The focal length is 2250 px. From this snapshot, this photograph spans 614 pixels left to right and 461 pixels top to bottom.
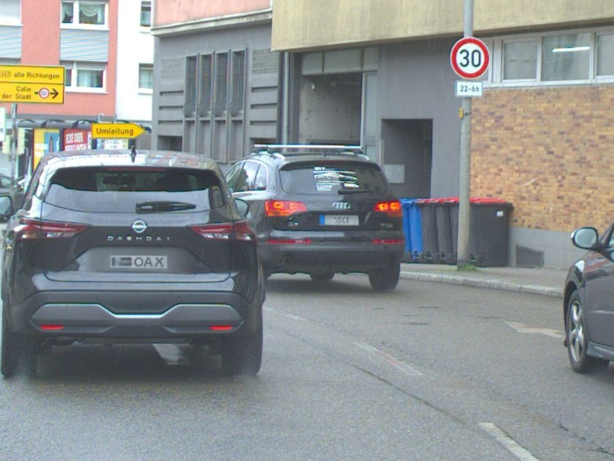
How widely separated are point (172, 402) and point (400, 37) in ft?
85.1

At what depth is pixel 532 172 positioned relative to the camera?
35.1m

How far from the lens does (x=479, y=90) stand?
31.8m

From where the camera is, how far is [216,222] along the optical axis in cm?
1479

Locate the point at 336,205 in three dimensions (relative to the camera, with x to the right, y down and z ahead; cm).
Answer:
(35, -29, 2657)

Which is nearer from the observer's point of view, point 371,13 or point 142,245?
point 142,245

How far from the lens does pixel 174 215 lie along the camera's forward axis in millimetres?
14808

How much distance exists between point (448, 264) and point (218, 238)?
693 inches

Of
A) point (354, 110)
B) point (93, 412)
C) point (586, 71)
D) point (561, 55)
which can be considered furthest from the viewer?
point (354, 110)

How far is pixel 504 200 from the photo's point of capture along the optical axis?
35.0 m

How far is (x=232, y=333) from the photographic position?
47.6ft

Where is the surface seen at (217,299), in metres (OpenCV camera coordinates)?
(-0.58, 0.44, 14.72)

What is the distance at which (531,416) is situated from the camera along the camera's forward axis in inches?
531

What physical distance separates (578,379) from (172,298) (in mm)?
3068

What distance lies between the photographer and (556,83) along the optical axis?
34327 millimetres

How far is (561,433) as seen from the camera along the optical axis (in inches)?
505

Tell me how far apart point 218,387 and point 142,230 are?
125 cm

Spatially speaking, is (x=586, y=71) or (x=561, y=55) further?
(x=586, y=71)

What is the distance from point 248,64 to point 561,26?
1623 cm

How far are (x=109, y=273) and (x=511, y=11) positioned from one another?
20898 mm

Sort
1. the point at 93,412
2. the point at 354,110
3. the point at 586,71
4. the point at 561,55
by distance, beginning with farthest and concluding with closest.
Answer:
1. the point at 354,110
2. the point at 586,71
3. the point at 561,55
4. the point at 93,412

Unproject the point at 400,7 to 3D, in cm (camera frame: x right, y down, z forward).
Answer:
(164, -389, 3943)

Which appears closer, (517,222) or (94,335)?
(94,335)
